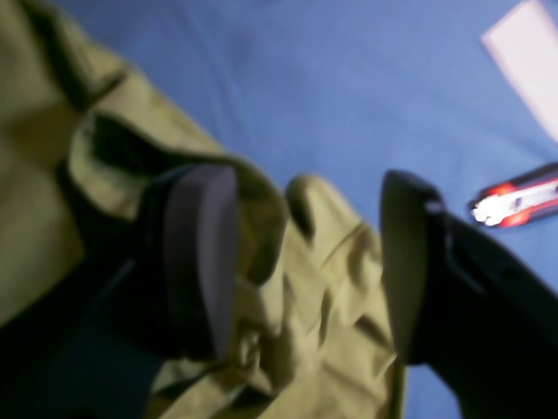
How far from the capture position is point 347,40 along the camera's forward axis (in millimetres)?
303

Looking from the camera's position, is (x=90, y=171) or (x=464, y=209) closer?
(x=90, y=171)

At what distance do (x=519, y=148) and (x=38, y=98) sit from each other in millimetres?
323

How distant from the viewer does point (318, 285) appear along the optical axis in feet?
0.811

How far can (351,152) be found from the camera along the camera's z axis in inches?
11.33

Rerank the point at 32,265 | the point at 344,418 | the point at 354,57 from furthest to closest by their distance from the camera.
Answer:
the point at 354,57
the point at 344,418
the point at 32,265

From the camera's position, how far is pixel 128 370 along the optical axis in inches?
3.26

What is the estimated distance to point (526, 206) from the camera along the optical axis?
31.7 centimetres

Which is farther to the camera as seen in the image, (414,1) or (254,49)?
(414,1)

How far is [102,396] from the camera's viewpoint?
74 millimetres

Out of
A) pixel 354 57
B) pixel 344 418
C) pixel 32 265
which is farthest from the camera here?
pixel 354 57

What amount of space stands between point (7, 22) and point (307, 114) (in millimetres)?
163

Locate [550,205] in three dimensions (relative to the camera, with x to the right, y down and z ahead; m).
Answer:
(0.201, -0.003, 0.322)

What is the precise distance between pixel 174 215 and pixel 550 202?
32.6cm

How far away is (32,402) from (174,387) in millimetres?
179

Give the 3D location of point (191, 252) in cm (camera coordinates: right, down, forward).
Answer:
(-1.6, 0.8, 8.4)

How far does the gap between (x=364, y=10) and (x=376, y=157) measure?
0.348ft

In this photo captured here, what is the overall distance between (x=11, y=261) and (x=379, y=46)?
10.04 inches

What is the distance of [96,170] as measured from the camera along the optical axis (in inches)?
8.66

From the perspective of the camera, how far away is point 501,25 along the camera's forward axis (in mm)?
358

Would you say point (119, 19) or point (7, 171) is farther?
point (119, 19)

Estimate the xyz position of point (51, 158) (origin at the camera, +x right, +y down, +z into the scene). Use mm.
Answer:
(-108, -24, 222)

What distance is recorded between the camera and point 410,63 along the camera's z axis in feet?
1.045
